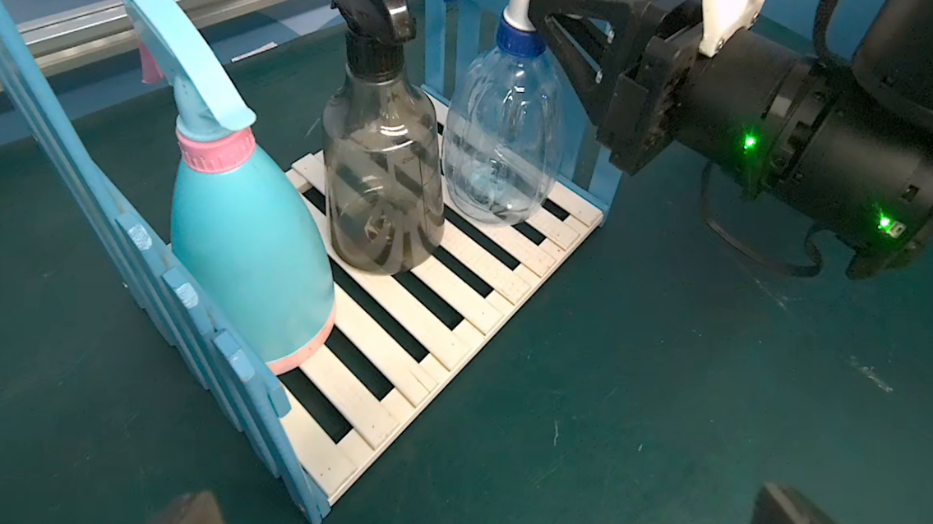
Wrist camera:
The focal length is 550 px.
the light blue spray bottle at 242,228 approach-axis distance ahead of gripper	15.2 centimeters
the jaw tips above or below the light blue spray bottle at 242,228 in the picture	below
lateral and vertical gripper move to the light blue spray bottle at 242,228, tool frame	left by 11.0 centimeters and down by 4.1 centimeters
